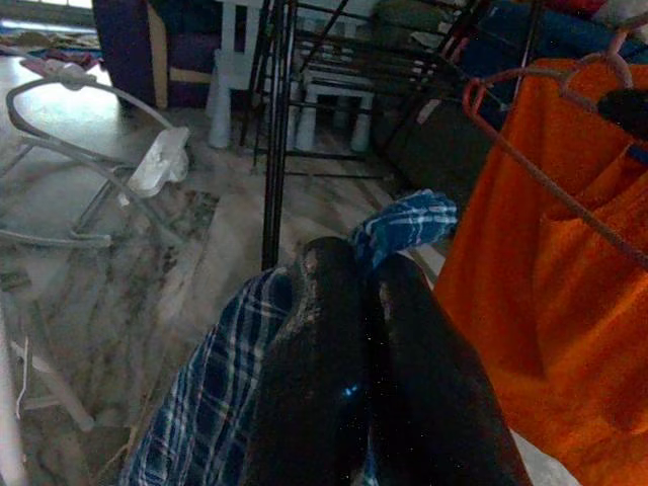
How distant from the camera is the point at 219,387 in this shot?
0.400ft

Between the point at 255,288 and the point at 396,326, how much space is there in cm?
6.4

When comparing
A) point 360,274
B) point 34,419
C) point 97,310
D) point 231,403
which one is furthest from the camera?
point 97,310

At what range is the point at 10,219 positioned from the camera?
977 millimetres

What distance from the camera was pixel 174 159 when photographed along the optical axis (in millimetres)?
1028

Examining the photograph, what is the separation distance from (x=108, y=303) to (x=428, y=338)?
0.96 metres

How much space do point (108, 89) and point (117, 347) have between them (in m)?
0.69

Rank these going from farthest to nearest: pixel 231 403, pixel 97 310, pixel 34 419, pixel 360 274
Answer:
pixel 97 310
pixel 34 419
pixel 231 403
pixel 360 274

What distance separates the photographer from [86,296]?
87.7cm

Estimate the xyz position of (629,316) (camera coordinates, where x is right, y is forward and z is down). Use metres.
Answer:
(0.314, 0.430, 0.077)

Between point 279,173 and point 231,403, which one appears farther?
point 279,173

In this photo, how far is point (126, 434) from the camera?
70.2 cm

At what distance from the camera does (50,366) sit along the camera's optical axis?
1.544 ft

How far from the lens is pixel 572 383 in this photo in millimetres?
494

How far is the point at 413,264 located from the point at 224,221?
3.713 ft

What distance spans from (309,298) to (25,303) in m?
0.98

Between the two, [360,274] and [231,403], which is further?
[231,403]

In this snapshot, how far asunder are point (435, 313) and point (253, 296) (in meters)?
0.07

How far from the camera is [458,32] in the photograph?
120.5cm

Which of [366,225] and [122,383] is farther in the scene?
[122,383]

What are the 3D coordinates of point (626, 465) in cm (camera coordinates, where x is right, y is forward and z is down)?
(35.0, 48.7, 26.3)

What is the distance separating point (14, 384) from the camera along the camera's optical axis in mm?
347

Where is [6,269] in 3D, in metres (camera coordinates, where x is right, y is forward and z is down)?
(-0.693, 0.875, 0.058)
